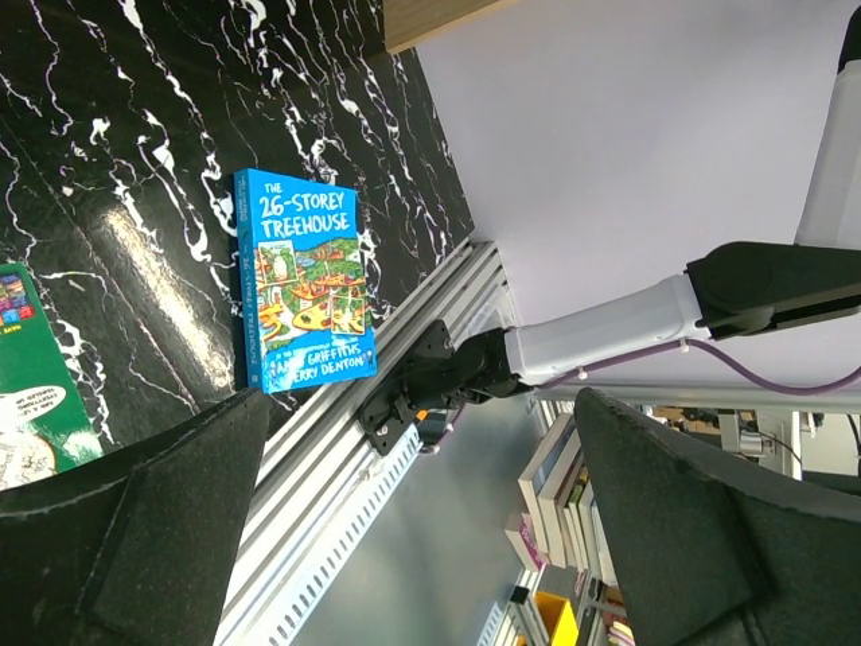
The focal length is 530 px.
**Looking at the Treehouse paperback at pixel (310, 335), would the lime-green cover at pixel (49, 438) have to come closer to the camera or go farther from it to end up there?**
Farther

**Regarding the picture, is the Treehouse paperback at pixel (310, 335) down or up from the lime-green cover at pixel (49, 438)?**
Up

**Someone wants to drag the Treehouse paperback at pixel (310, 335) to the lime-green cover at pixel (49, 438). Do they drag it right or left in the picture?**
Left

